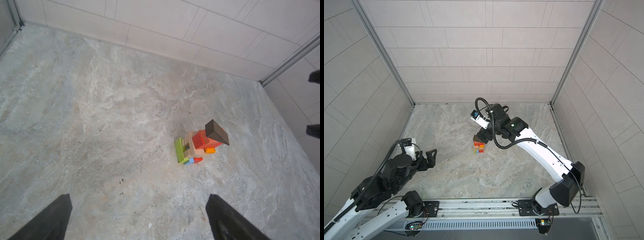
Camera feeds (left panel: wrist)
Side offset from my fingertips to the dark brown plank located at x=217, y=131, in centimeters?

17.1 centimeters to the right

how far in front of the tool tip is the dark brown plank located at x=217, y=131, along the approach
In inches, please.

7.9 inches

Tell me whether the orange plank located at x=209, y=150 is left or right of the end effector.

right

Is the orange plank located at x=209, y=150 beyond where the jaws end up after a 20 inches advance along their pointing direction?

no

